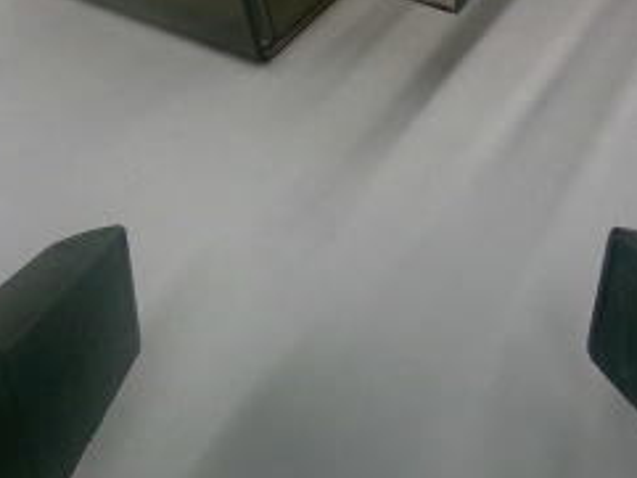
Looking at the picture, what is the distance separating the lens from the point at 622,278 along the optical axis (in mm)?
83

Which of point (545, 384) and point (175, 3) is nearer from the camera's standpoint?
point (545, 384)

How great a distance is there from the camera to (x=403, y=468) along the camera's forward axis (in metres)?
0.106

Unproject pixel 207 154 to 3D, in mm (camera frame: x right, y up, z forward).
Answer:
(-31, 24, 164)

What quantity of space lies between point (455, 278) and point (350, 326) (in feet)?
0.087

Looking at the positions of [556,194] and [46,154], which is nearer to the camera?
[556,194]

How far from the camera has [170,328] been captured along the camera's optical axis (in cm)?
13.2

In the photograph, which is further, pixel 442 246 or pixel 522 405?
pixel 442 246

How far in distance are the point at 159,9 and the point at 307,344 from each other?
130 mm

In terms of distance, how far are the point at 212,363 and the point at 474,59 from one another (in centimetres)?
11.9

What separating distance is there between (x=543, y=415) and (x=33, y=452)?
3.48 inches

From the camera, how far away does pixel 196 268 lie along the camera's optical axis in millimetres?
141

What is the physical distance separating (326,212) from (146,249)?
0.047 m

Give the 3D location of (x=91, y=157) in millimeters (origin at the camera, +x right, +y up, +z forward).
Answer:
(-67, 24, 171)

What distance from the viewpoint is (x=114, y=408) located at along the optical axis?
12.1 cm

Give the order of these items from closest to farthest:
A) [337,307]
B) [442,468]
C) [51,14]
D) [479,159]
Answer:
1. [442,468]
2. [337,307]
3. [479,159]
4. [51,14]

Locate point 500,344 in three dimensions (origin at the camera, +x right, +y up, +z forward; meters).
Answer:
(0.038, -0.022, 0.119)

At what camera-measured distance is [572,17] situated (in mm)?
181

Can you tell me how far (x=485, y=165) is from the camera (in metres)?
0.149

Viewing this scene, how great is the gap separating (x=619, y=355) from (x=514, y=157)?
74mm

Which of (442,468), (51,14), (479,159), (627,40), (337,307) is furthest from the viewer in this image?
(51,14)

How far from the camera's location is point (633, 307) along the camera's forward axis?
0.081 meters

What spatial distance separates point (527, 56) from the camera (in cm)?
17.3
